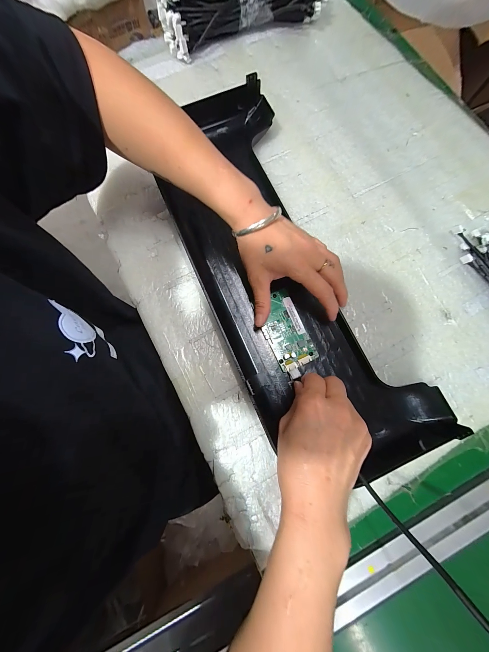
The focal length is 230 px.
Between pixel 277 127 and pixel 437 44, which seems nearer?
pixel 277 127

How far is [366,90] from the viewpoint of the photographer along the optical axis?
361 mm

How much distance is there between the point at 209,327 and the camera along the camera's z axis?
28.5 centimetres

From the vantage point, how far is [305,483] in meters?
0.171

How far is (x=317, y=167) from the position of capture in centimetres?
33.2

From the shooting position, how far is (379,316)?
0.946ft

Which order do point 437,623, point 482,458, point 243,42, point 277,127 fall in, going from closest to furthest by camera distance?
point 482,458
point 277,127
point 243,42
point 437,623

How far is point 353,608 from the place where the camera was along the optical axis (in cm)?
23.3

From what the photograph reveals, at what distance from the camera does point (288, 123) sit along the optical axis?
1.148 ft

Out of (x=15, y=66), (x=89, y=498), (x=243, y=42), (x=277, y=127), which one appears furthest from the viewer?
(x=243, y=42)

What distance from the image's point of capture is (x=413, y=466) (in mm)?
251

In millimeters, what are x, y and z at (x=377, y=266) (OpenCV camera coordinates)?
(177, -79, 301)

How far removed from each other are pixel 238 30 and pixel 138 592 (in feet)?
4.343

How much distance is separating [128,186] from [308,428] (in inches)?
14.92

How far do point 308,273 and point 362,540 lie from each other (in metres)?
0.293

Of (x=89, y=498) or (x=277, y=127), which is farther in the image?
(x=277, y=127)

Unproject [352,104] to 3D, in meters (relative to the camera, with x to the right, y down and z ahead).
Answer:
(0.169, -0.346, 0.354)

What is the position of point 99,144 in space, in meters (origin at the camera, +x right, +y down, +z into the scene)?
(-0.134, -0.168, 0.210)

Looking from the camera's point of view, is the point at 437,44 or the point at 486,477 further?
the point at 437,44

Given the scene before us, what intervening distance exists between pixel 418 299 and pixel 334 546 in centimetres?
28.1

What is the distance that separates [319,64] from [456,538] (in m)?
0.683

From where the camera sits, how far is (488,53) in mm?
782

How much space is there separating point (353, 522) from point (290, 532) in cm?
13.3
